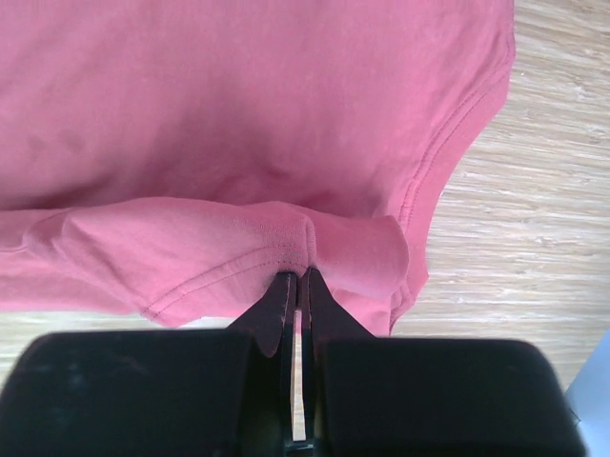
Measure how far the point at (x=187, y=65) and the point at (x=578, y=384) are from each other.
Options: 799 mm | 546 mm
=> 546 mm
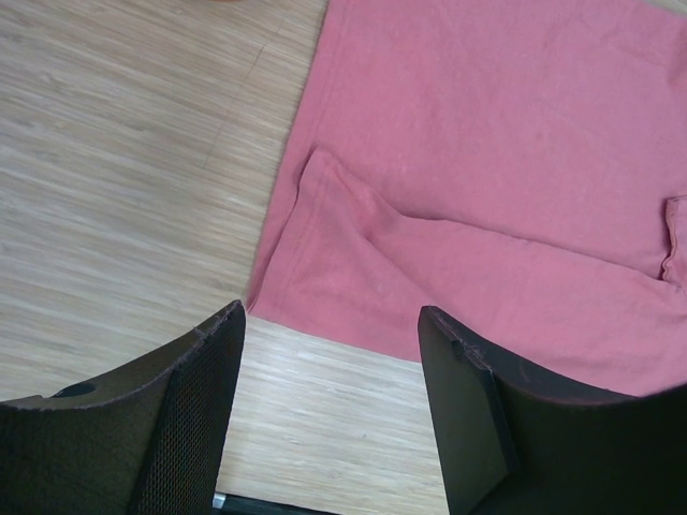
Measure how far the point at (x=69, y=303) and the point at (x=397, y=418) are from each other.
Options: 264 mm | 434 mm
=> 264 mm
